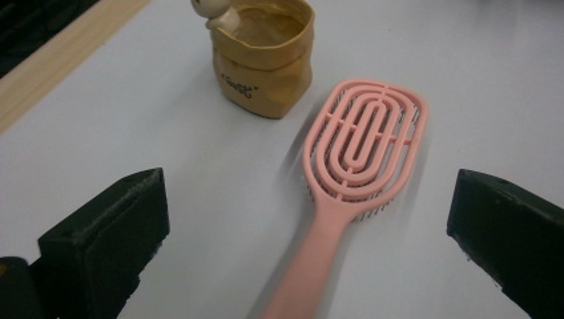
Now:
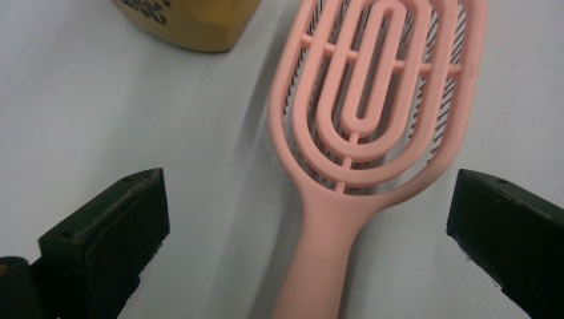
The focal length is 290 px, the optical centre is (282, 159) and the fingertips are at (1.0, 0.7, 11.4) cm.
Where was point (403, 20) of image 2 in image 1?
[384, 112]
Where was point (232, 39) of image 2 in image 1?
[284, 111]
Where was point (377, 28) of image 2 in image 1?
[369, 115]
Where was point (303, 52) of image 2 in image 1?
[326, 123]
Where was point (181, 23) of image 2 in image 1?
[258, 99]
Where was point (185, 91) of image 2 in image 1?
[250, 137]
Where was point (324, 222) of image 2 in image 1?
[327, 215]
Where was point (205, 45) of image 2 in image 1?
[268, 113]
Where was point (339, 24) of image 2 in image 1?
[348, 111]
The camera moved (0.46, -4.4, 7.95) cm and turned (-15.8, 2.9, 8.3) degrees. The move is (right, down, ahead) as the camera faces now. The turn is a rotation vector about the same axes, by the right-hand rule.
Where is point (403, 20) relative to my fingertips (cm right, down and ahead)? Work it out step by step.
Match in image 1: (384, 112)
Lens distortion: small
With the camera's turn undone = (384, 112) rotated by (15.8, -2.9, -8.3) degrees = (362, 11)
Shift in x = 362 - 403 = -41 px
Pixels from centre = 362 - 282 = 80 px
Depth = (focal length × move right - pixels from centre × move ahead) / shift = (290 × 0.46 - 80 × 7.95) / (-41) = (133.4 - 636) / (-41) = -502.6 / (-41) = 12.3 cm
Right of the camera = (x - centre x) × depth / focal length = (403 - 282) × 12.3 / 290 = 5.1 cm
Down from the camera = (y - centre y) × depth / focal length = (20 - 159) × 12.3 / 290 = -5.9 cm
Offset = (right, down, depth) - fingertips = (5.1, -5.9, 12.3) - (1.0, 0.7, 11.4) = (4.1, -6.6, 0.9) cm
Between the fingers? no
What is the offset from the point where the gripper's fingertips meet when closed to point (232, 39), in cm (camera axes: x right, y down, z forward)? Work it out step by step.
Match in image 1: (284, 111)
Lens distortion: small
With the camera's turn undone = (284, 111) rotated by (15.8, -2.9, -8.3) degrees = (255, 24)
Shift in x = 255 - 232 = 23 px
Pixels from centre = 255 - 282 = -27 px
Depth = (focal length × move right - pixels from centre × move ahead) / shift = (290 × 0.46 - (-27) × 7.95) / 23 = (133.4 - (-214.65)) / 23 = 348.05 / 23 = 15.1 cm
Right of the camera = (x - centre x) × depth / focal length = (232 - 282) × 15.1 / 290 = -2.6 cm
Down from the camera = (y - centre y) × depth / focal length = (39 - 159) × 15.1 / 290 = -6.2 cm
Offset = (right, down, depth) - fingertips = (-2.6, -6.2, 15.1) - (1.0, 0.7, 11.4) = (-3.6, -6.9, 3.7) cm
Between the fingers? no
